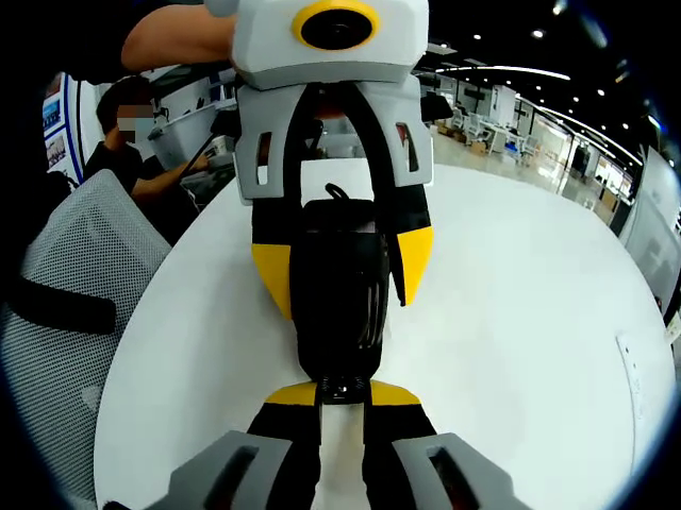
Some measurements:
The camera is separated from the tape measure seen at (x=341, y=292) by 10.3 cm.
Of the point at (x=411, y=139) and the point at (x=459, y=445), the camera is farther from the point at (x=411, y=139).
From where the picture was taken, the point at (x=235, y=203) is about 31.5 cm away.
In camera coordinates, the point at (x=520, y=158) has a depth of 299.0 cm.
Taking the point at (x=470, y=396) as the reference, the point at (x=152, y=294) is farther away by 6.5 cm.
